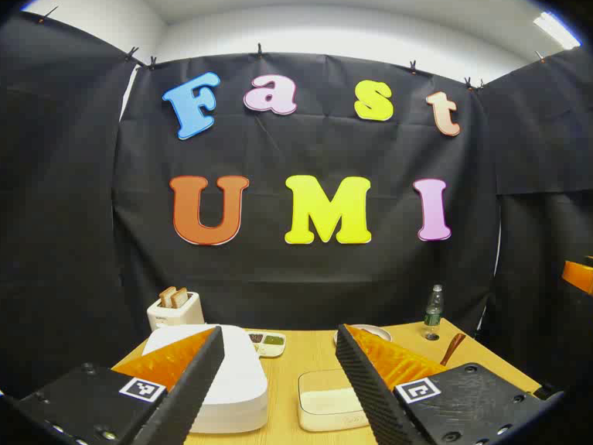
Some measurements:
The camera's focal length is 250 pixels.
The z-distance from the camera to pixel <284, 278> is 89.5 cm.
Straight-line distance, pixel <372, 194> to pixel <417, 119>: 44.2 cm.
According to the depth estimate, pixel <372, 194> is 91.2 cm from the camera.
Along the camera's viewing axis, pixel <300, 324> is 89.3 cm out.
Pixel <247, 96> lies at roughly 88.6 cm from the camera.
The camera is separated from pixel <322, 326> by 89.8 cm.
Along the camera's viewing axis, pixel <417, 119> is 88.2 cm out.
